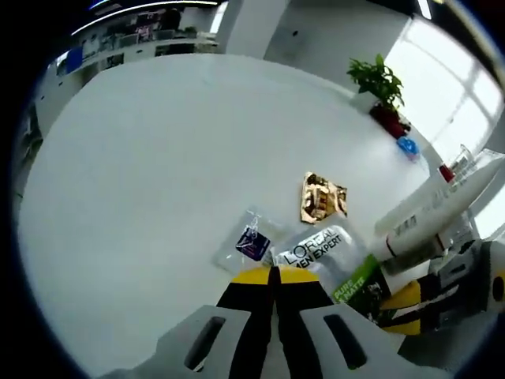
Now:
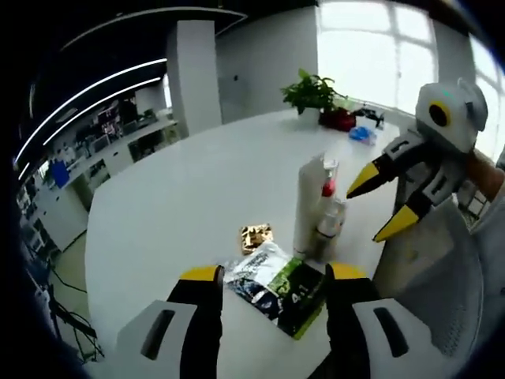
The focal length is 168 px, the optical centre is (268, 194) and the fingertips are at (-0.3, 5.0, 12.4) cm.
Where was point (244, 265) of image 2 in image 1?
[306, 240]
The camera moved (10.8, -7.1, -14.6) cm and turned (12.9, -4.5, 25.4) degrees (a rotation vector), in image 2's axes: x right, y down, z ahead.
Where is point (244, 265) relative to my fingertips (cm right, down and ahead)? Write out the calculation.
In image 1: (306, 240)
Lens distortion: small
Without the rotation = (306, 240) rotated by (-12.9, 4.5, -25.4) degrees = (350, 258)
Disparity in x = 350 - 244 = 106 px
Pixels from centre = 350 - 268 = 82 px
Depth = (focal length * move right - pixels from centre * move ahead) / disparity = (168 * 10.8 - 82 * (-14.6)) / 106 = (1814.4 - (-1197.2)) / 106 = 3011.6 / 106 = 28.4 cm
Right of the camera ~ -4.4 cm
Down from the camera ~ 12.9 cm
From the fingertips = (right, down, depth) - fingertips = (-4.4, 12.9, 28.4) - (-0.3, 5.0, 12.4) = (-4.1, 7.9, 16.0) cm
Between the fingers? no
